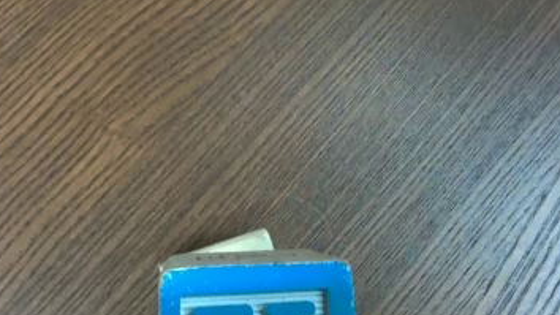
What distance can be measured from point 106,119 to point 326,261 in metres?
0.109

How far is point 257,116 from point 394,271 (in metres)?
0.070

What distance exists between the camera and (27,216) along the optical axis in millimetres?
152

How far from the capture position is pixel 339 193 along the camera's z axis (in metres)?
0.175

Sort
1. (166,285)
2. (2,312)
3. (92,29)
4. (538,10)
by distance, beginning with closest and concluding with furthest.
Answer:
(166,285) → (2,312) → (92,29) → (538,10)

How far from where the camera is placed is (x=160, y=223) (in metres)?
0.160

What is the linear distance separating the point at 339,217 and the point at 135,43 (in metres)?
0.090

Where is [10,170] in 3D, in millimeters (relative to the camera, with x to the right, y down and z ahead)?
(-83, 4, 154)

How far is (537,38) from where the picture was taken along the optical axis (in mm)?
206

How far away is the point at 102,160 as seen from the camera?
0.160 meters

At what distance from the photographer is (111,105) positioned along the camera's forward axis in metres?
0.165

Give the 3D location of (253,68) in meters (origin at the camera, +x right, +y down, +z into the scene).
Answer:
(-0.009, -0.030, 0.178)

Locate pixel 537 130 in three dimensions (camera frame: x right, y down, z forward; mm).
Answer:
(96, -10, 197)

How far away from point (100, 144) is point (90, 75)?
0.077ft

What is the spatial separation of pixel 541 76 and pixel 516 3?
0.101 ft

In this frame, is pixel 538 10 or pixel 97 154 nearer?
pixel 97 154

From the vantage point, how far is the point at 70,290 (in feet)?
0.493

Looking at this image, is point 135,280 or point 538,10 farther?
point 538,10

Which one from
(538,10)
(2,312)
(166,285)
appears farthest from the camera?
(538,10)

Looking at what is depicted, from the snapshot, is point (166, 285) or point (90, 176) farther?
point (90, 176)

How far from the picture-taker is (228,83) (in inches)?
6.88

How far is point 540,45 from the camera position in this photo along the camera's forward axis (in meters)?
0.206
